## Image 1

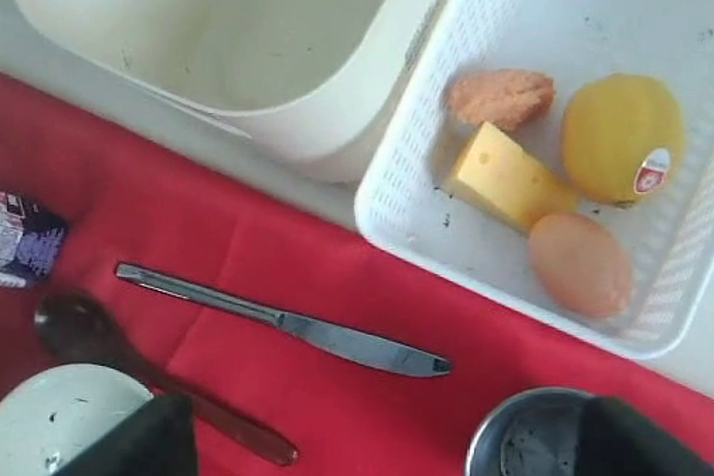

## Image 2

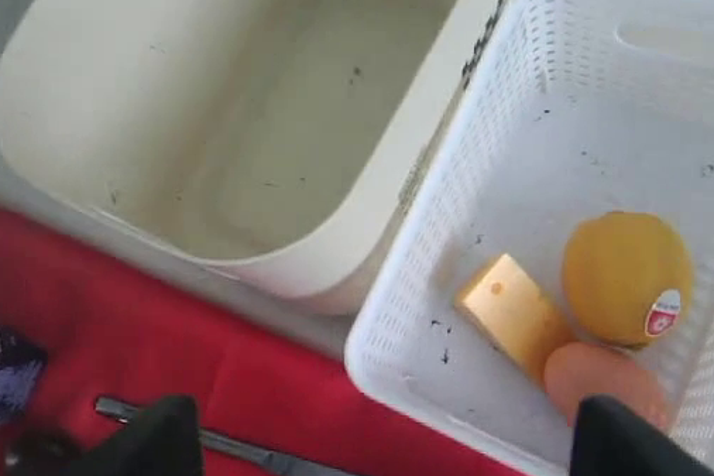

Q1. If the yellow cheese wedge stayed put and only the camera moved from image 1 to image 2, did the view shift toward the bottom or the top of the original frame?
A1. The top.

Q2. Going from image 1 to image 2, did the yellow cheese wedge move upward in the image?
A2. No.

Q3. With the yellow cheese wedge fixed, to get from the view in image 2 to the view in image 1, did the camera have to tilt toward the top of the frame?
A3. No.

